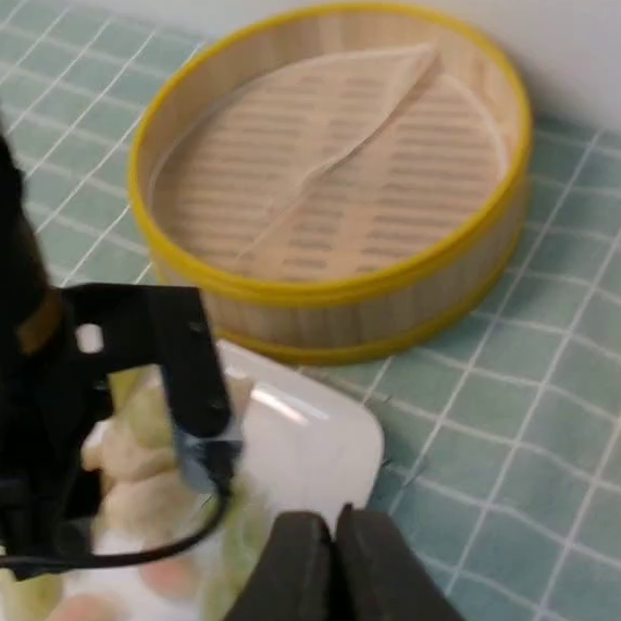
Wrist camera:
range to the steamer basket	26.2 inches
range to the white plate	22.7 inches
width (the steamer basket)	9.9 inches
